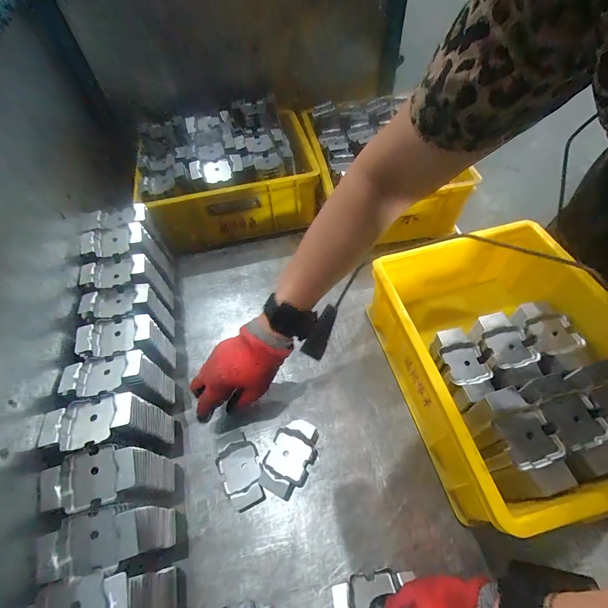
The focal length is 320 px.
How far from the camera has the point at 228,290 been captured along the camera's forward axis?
1.940 ft

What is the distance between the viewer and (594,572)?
0.35m

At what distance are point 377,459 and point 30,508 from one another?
1.234ft

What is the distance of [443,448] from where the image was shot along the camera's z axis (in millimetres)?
377

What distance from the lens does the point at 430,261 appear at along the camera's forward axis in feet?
1.56

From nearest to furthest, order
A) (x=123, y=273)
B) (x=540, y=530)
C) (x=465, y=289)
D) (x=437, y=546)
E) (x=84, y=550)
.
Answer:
1. (x=540, y=530)
2. (x=84, y=550)
3. (x=437, y=546)
4. (x=123, y=273)
5. (x=465, y=289)

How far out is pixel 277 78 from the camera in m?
0.75

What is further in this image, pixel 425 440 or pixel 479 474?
pixel 425 440

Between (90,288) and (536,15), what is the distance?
53.0 cm

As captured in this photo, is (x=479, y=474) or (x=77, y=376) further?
(x=77, y=376)

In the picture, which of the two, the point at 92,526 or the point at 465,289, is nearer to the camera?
the point at 92,526

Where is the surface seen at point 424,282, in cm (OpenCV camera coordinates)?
(19.2, -3.5, 51.1)

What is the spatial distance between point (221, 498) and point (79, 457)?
173 millimetres

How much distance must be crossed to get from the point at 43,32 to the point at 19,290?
1.201 feet

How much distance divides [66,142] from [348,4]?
0.55 meters

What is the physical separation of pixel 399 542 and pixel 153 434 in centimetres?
31.4

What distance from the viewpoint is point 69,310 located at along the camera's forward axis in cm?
43.0

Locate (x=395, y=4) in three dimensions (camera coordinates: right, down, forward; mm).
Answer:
(179, -588, 631)

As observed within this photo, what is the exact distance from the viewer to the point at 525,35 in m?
0.18

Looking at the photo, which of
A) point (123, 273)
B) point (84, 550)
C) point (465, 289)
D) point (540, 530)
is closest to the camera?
point (540, 530)

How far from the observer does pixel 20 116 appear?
0.49 metres

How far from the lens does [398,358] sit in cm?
46.1

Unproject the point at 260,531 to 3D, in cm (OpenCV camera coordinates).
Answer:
(-5.3, 27.4, 38.8)
